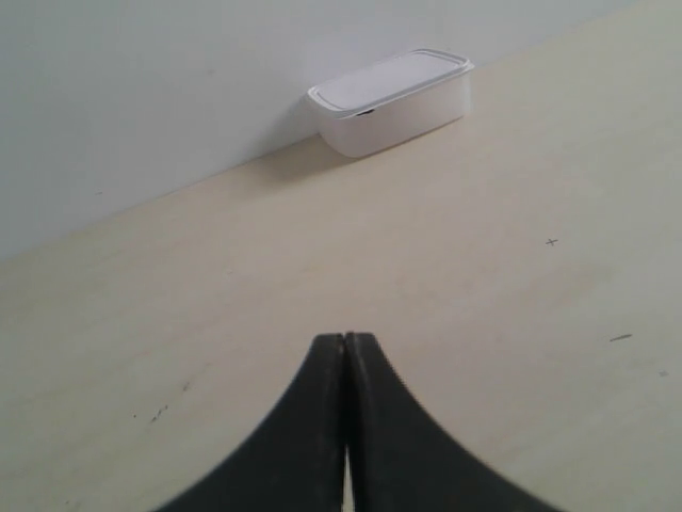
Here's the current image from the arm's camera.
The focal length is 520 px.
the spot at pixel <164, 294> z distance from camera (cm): 48.0
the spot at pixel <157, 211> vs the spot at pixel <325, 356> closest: spot at pixel <325, 356>
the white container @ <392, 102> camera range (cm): 59.1
